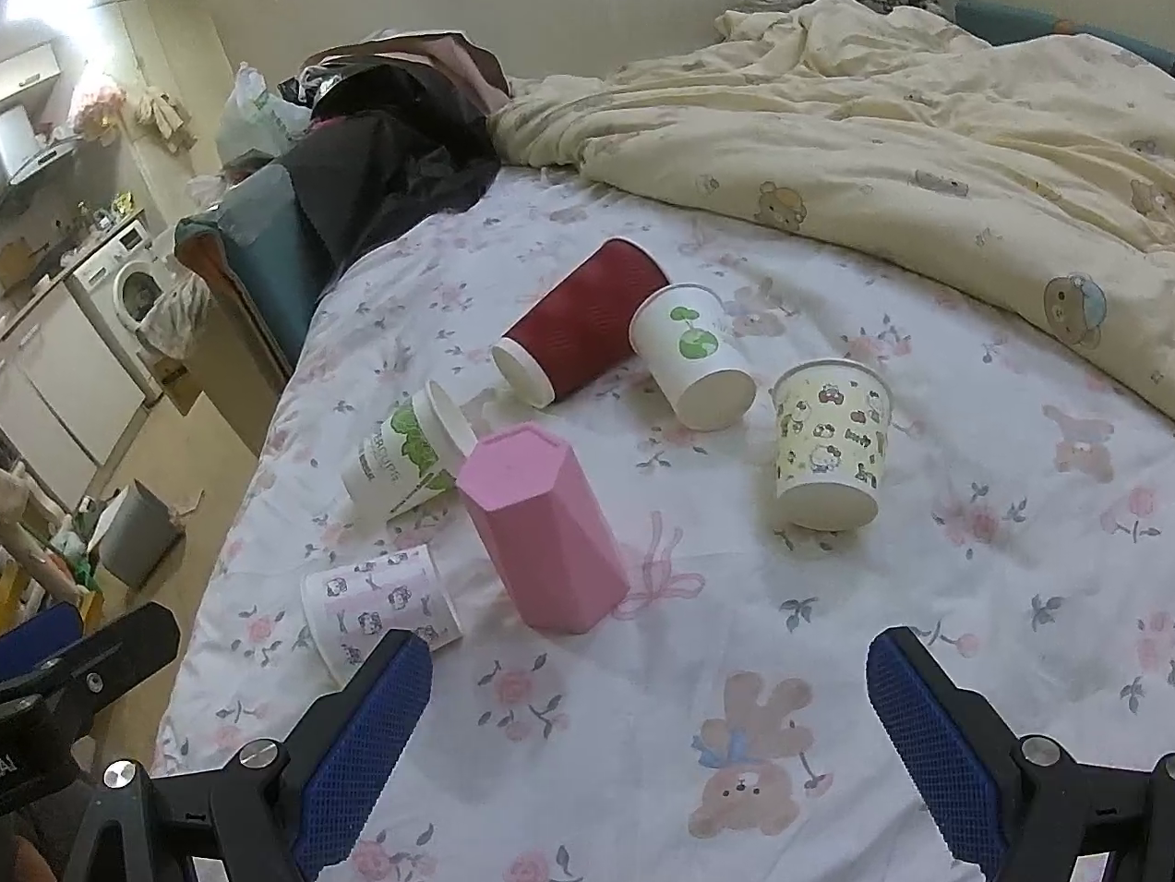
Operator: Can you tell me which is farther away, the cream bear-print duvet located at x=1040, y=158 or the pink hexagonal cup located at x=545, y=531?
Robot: cream bear-print duvet
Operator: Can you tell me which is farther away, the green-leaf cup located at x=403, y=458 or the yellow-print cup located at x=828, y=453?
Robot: green-leaf cup
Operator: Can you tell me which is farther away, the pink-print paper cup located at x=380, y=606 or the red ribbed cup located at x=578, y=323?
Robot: red ribbed cup
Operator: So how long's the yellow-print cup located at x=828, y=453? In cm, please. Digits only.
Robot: 9.2
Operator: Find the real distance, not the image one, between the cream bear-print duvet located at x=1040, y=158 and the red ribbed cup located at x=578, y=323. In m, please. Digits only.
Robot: 0.533
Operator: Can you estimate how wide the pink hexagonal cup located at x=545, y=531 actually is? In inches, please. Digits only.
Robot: 2.2
